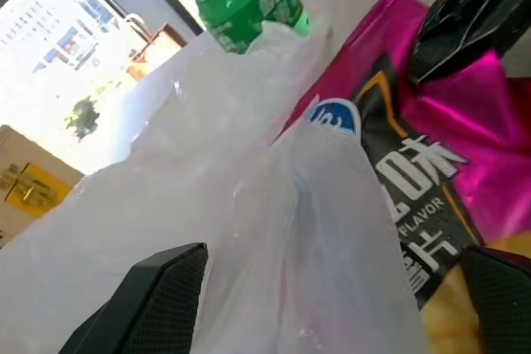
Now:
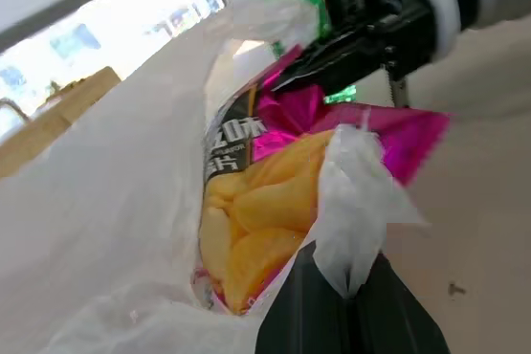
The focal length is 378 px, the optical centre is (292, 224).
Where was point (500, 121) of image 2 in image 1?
out of view
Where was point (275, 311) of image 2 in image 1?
on the gripper
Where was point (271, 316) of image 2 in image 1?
on the gripper
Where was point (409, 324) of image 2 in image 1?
on the gripper
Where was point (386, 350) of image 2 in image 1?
on the gripper
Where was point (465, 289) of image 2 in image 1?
out of view
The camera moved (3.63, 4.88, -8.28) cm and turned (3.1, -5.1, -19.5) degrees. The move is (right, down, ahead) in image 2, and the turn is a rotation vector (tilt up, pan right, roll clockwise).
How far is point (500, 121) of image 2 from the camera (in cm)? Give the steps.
In image 1: out of view, so can't triangulate
Depth by eye ≈ 22.3 cm
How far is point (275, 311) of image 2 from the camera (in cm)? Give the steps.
In image 1: it moves with the camera, so can't triangulate
Depth by eye ≈ 6.9 cm
